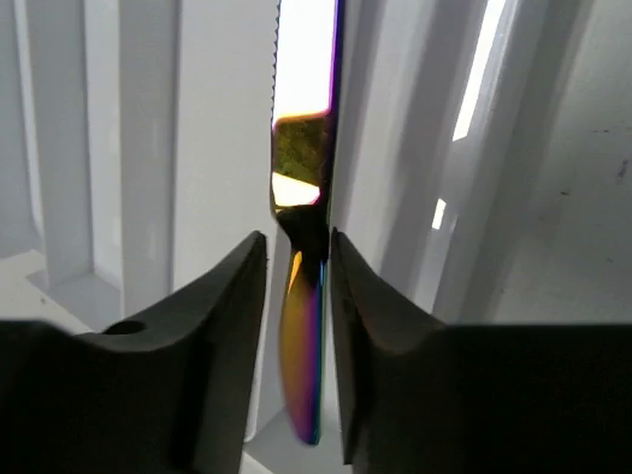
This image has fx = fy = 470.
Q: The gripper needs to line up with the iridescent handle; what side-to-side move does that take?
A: Looks like 0.1 cm right.
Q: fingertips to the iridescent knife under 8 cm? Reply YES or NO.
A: YES
